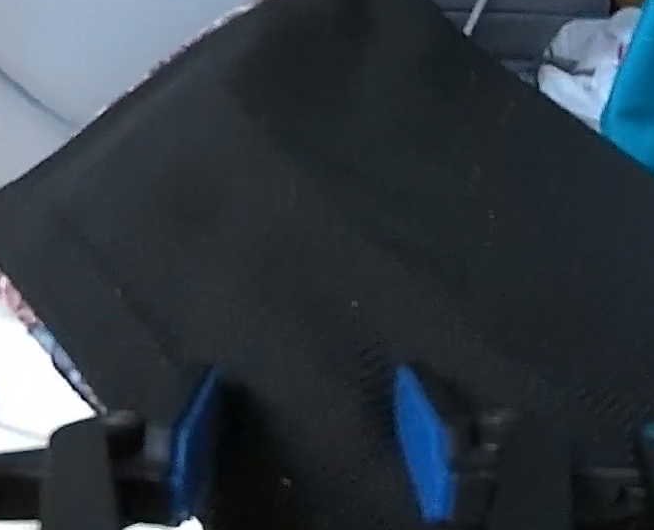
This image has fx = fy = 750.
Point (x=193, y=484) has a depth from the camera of 0.102 m.
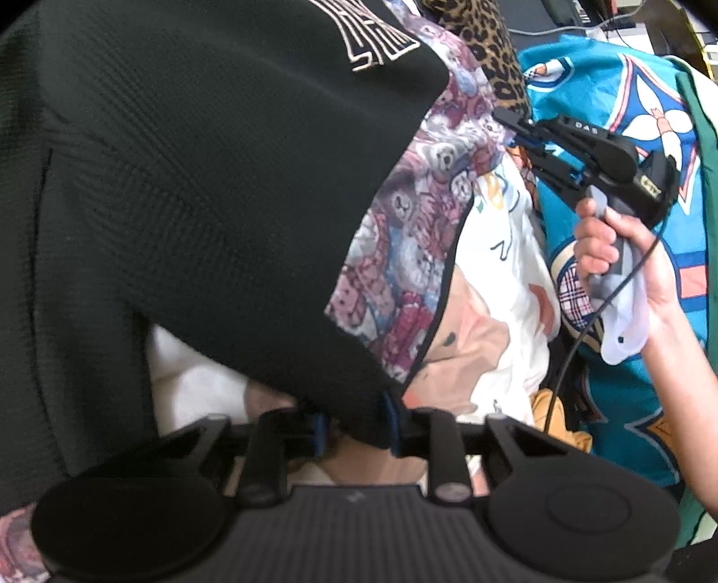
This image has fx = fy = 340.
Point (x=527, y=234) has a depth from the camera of 0.408 m.
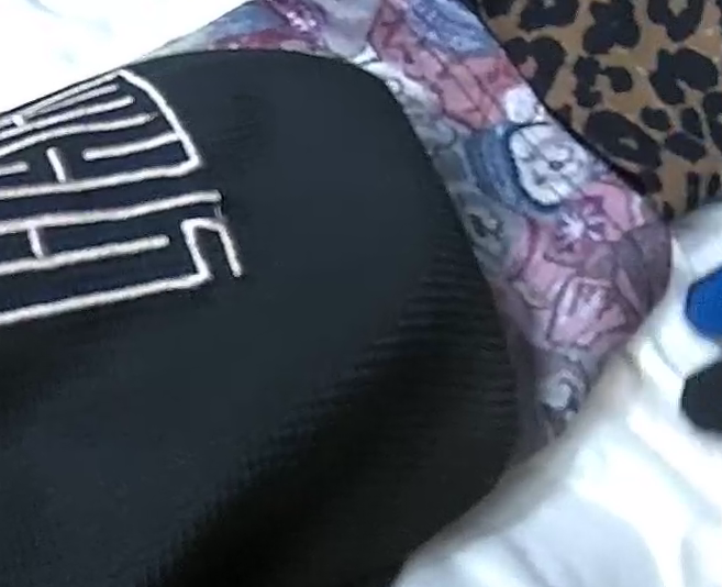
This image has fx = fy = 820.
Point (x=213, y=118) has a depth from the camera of 0.194 m.
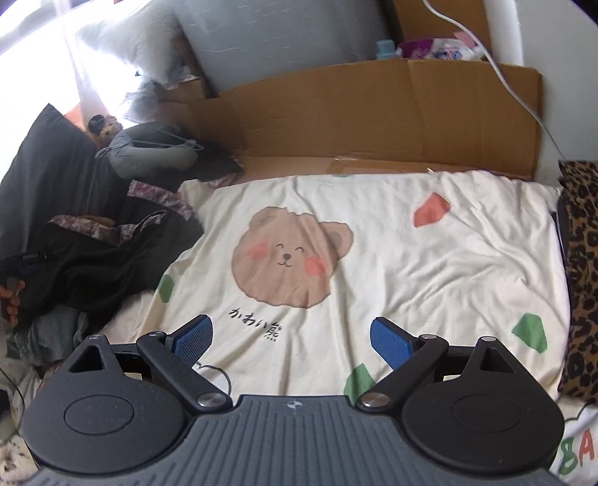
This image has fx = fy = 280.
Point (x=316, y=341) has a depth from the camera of 0.335 m.
